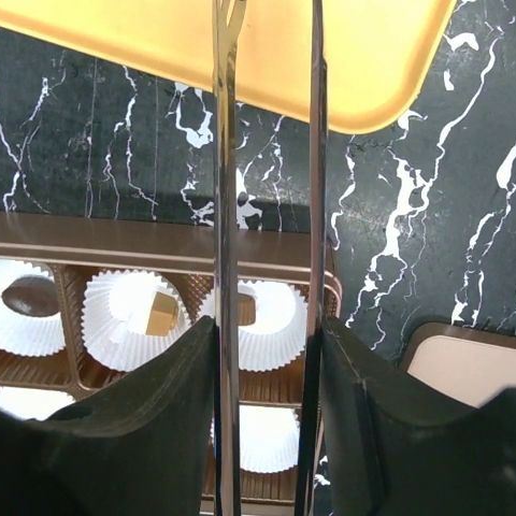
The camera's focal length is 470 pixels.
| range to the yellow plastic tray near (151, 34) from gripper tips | 7.2 inches |
